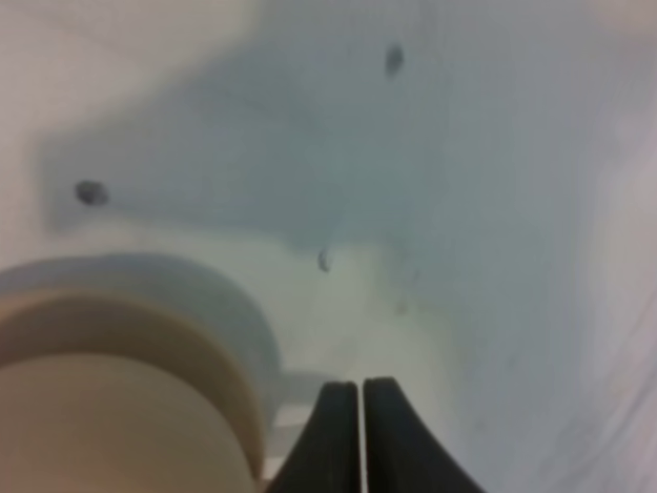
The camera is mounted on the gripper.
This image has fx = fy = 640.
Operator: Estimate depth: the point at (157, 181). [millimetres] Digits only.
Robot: 173
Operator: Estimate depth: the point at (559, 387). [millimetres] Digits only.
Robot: 234
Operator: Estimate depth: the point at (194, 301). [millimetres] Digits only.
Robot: 185
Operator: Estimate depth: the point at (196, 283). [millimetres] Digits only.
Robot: 183
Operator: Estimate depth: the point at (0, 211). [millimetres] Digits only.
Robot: 165
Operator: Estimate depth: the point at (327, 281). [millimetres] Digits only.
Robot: 195
